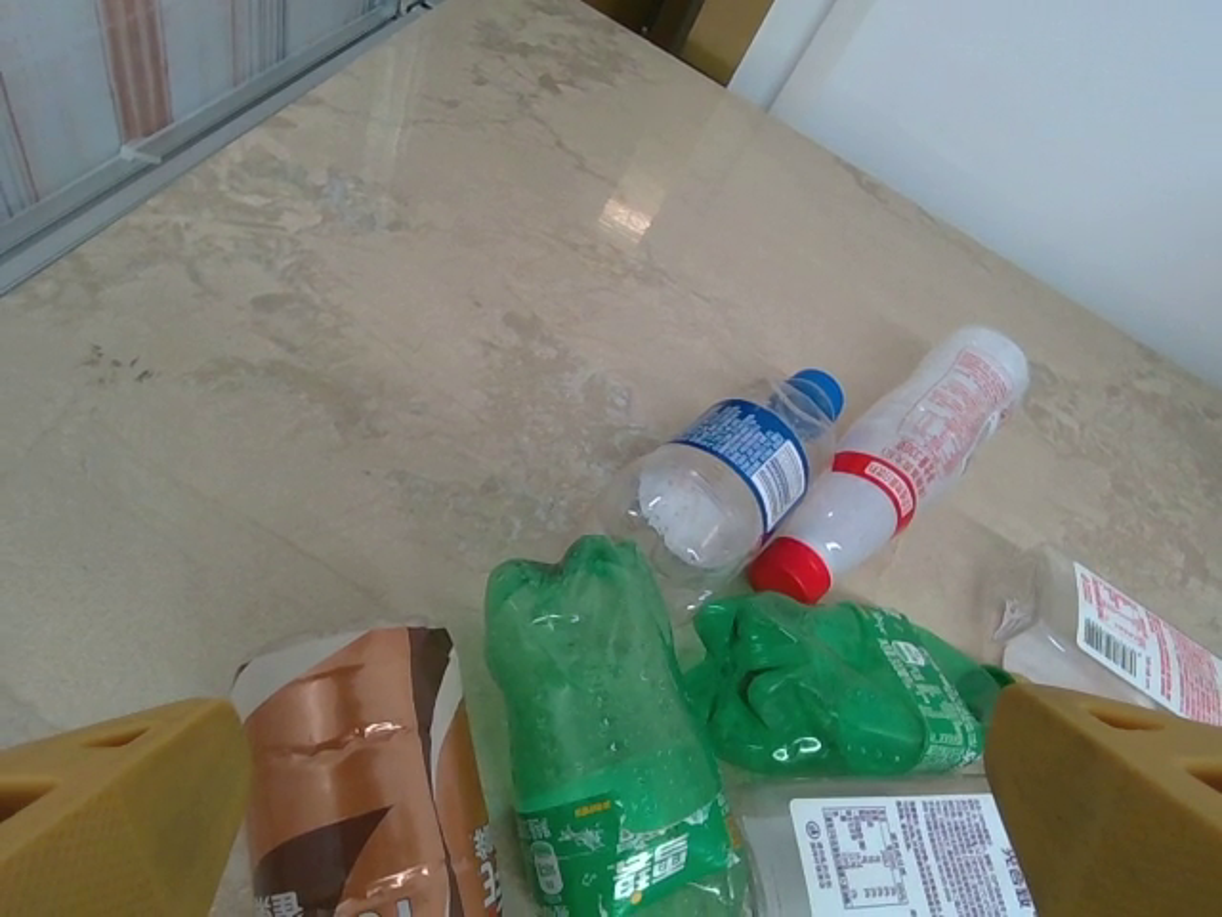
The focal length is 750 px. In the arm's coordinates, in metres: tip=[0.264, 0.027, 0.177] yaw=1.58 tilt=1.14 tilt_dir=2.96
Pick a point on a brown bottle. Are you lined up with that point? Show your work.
Brown bottle: pixel (354, 765)
Going straight down, the gripper lands at: (433, 852)
Gap right in the picture ~ -0.022 m
Gap up in the picture ~ 0.016 m
Picture right, in the arm's axes = (cos(yaw), sin(yaw)) = (cos(1.58), sin(1.58)) = (-0.009, 1.000)
Picture up, in the arm's axes = (-sin(yaw), cos(yaw)) = (-1.000, -0.009)
Move = gap right * picture right + gap up * picture up = -0.022 * (-0.009, 1.000) + 0.016 * (-1.000, -0.009) = (-0.016, -0.022) m
Goal = tip + move = (0.264, 0.027) + (-0.016, -0.022) = (0.248, 0.005) m
Distance to move = sqrt((-0.016)**2 + (-0.022)**2) = 0.027 m
Lined up (within 0.02 m)? 0.027 >= 0.02, so no
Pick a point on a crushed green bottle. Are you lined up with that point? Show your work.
Crushed green bottle: pixel (841, 688)
Going straight down, the gripper lands at: (433, 852)
Gap right in the picture ~ 0.131 m
Gap up in the picture ~ 0.059 m
Picture right, in the arm's axes = (cos(yaw), sin(yaw)) = (cos(1.58), sin(1.58)) = (-0.009, 1.000)
Picture up, in the arm's axes = (-sin(yaw), cos(yaw)) = (-1.000, -0.009)
Move = gap right * picture right + gap up * picture up = 0.131 * (-0.009, 1.000) + 0.059 * (-1.000, -0.009) = (-0.060, 0.130) m
Goal = tip + move = (0.264, 0.027) + (-0.060, 0.130) = (0.204, 0.157) m
Distance to move = sqrt((-0.060)**2 + 0.130**2) = 0.143 m
Lined up (within 0.02 m)? 0.143 >= 0.02, so no
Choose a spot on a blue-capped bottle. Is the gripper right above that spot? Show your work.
Blue-capped bottle: pixel (726, 478)
Going straight down, the gripper lands at: (433, 852)
Gap right in the picture ~ 0.087 m
Gap up in the picture ~ 0.126 m
Picture right, in the arm's axes = (cos(yaw), sin(yaw)) = (cos(1.58), sin(1.58)) = (-0.009, 1.000)
Picture up, in the arm's axes = (-sin(yaw), cos(yaw)) = (-1.000, -0.009)
Move = gap right * picture right + gap up * picture up = 0.087 * (-0.009, 1.000) + 0.126 * (-1.000, -0.009) = (-0.127, 0.086) m
Goal = tip + move = (0.264, 0.027) + (-0.127, 0.086) = (0.137, 0.113) m
Distance to move = sqrt((-0.127)**2 + 0.086**2) = 0.153 m
Lined up (within 0.02 m)? 0.153 >= 0.02, so no
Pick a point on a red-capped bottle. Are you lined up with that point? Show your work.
Red-capped bottle: pixel (898, 459)
Going straight down, the gripper lands at: (433, 852)
Gap right in the picture ~ 0.184 m
Gap up in the picture ~ 0.167 m
Picture right, in the arm's axes = (cos(yaw), sin(yaw)) = (cos(1.58), sin(1.58)) = (-0.009, 1.000)
Picture up, in the arm's axes = (-sin(yaw), cos(yaw)) = (-1.000, -0.009)
Move = gap right * picture right + gap up * picture up = 0.184 * (-0.009, 1.000) + 0.167 * (-1.000, -0.009) = (-0.169, 0.182) m
Goal = tip + move = (0.264, 0.027) + (-0.169, 0.182) = (0.095, 0.209) m
Distance to move = sqrt((-0.169)**2 + 0.182**2) = 0.248 m
Lined up (within 0.02 m)? 0.248 >= 0.02, so no
